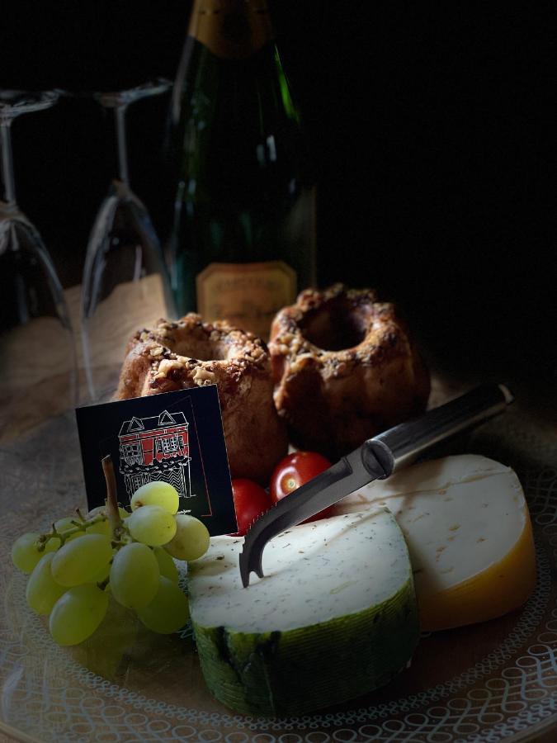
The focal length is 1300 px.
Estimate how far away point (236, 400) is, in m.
0.70
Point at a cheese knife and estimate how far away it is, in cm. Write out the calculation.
Location: (370, 466)
Edge pixels: (239, 556), (502, 385)
Span in pixels = sqrt((502 - 239)^2 + (556 - 385)^2) = 314 px
Actual span ≈ 15.4 cm
Depth = focal length * actual span / span in pixels = 1300 * 15.4 / 314 = 63.8 cm
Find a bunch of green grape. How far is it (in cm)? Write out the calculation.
Location: (112, 565)
Edge pixels: (26, 594), (208, 532)
Span in pixels = sqrt((208 - 26)^2 + (594 - 532)^2) = 192 px
Actual span ≈ 8.8 cm
Depth = focal length * actual span / span in pixels = 1300 * 8.8 / 192 = 59.6 cm
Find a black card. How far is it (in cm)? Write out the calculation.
Location: (162, 451)
Edge pixels: (76, 416), (229, 477)
Span in pixels = sqrt((229 - 76)^2 + (477 - 416)^2) = 165 px
Actual span ≈ 8.2 cm
Depth = focal length * actual span / span in pixels = 1300 * 8.2 / 165 = 64.6 cm
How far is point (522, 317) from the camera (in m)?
0.94
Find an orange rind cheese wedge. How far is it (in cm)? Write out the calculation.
Location: (459, 537)
Edge pixels: (413, 467), (508, 611)
Span in pixels = sqrt((508 - 413)^2 + (611 - 467)^2) = 173 px
Actual span ≈ 8.2 cm
Depth = focal length * actual span / span in pixels = 1300 * 8.2 / 173 = 61.6 cm
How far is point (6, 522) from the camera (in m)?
0.70
